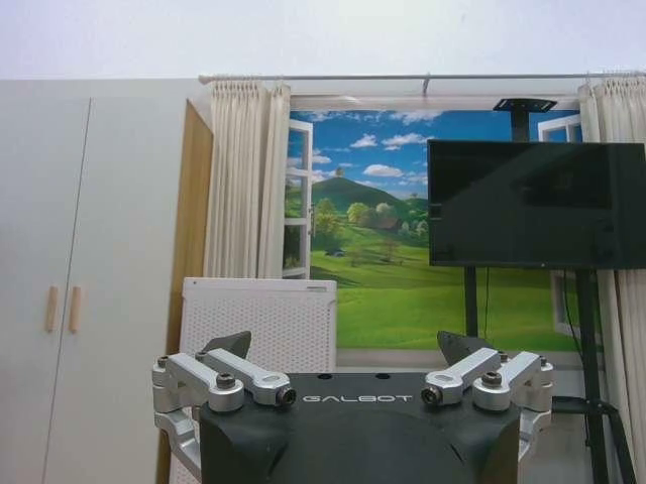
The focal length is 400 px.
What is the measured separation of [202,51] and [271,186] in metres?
0.950

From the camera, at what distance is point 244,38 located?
7.149 feet

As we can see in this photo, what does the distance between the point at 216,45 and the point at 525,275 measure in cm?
201.9

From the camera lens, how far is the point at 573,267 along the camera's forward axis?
5.452ft

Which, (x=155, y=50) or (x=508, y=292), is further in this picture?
(x=155, y=50)

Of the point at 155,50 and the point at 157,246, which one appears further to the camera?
the point at 155,50

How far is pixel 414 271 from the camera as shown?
1.923 meters

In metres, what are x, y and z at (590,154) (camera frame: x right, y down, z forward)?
(1.159, -0.408, 1.718)

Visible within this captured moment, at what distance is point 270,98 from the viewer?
199.7 cm

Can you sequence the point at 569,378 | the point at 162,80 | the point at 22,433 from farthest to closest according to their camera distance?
the point at 162,80 → the point at 569,378 → the point at 22,433

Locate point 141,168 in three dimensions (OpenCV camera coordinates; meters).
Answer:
(-0.708, -0.307, 1.531)

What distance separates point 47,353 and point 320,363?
0.986m

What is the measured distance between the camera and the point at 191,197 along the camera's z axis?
165.4 cm

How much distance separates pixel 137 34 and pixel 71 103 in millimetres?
883

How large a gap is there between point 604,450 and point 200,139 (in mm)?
2167

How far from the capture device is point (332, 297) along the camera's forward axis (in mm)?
1403

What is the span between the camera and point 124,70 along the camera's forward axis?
2.183 metres

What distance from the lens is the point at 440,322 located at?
1878 millimetres

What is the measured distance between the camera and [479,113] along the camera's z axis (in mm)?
2038

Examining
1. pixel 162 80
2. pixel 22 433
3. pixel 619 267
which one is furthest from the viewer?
pixel 162 80

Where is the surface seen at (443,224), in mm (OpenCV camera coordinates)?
(502, -101, 1682)

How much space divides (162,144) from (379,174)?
1020 mm
